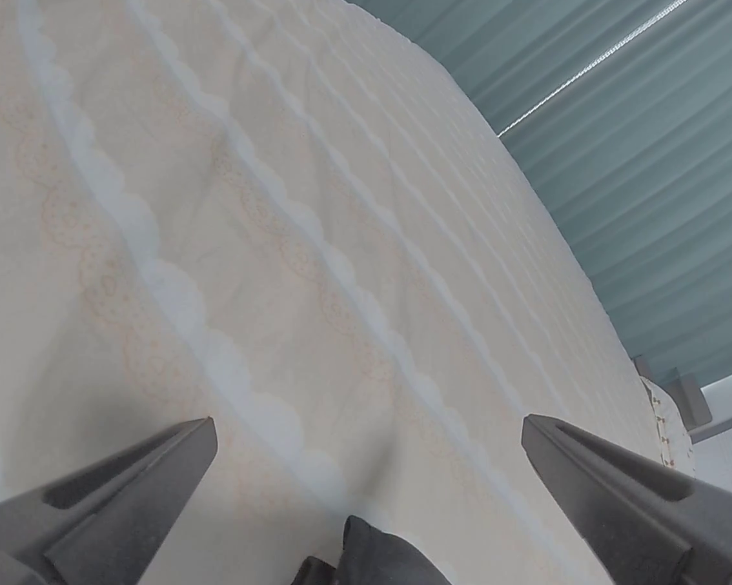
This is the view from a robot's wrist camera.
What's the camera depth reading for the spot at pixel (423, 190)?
300 millimetres

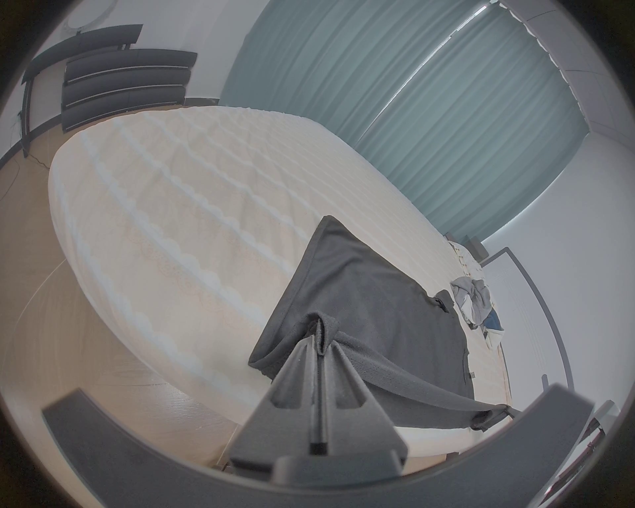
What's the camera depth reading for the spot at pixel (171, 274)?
138 millimetres

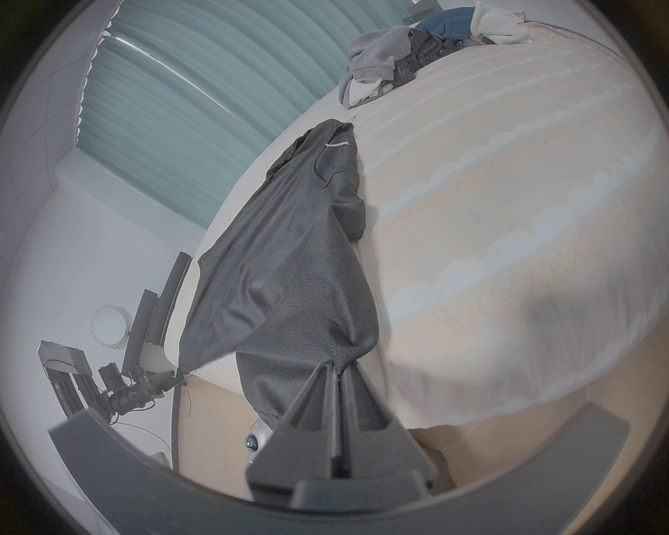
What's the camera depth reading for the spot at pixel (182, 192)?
1825 millimetres

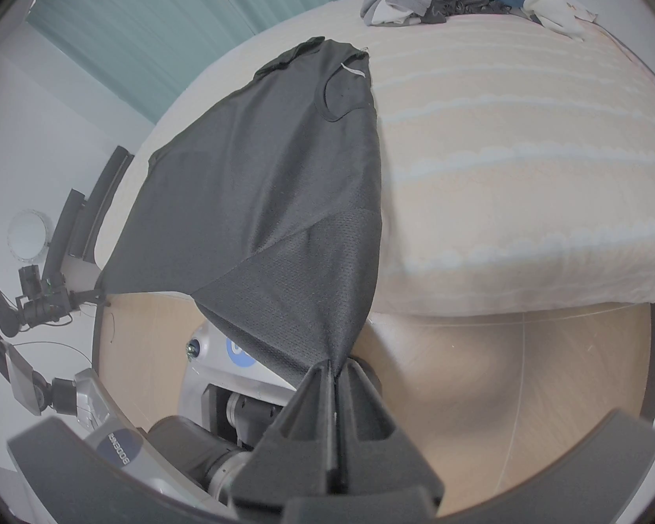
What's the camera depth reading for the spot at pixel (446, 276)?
139 millimetres

